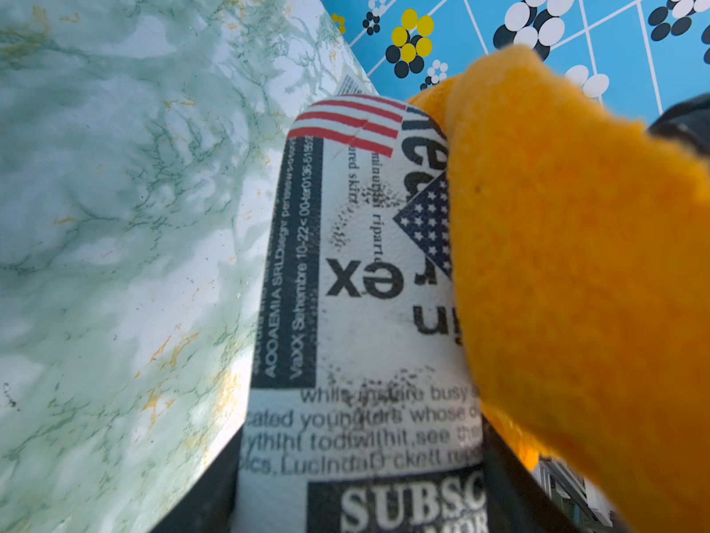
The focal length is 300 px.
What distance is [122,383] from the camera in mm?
192

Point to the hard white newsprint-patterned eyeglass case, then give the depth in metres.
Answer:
(360, 285), 0.079 metres

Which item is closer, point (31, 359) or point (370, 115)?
point (370, 115)

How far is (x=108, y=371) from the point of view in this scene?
18.9 cm

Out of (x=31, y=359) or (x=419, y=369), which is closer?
(x=419, y=369)

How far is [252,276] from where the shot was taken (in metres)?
0.276

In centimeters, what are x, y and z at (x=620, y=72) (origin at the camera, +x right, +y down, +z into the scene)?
(43.0, -29.5, 46.0)

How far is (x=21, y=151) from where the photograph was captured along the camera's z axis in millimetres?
180

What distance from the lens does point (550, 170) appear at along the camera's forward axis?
0.193 feet

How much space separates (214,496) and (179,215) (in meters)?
0.224

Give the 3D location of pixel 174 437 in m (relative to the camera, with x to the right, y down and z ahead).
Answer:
(-0.120, 0.106, 0.206)

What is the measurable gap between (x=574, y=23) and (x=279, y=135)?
48.7 cm

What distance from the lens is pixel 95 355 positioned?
0.609 ft

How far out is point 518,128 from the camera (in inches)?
2.61

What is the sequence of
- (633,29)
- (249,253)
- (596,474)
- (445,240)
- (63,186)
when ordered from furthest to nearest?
(633,29) → (249,253) → (63,186) → (445,240) → (596,474)

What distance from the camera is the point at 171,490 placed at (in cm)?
19.9

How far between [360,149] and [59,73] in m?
0.247

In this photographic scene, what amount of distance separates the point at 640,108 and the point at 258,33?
61.5 centimetres

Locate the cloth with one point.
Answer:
(613, 300)
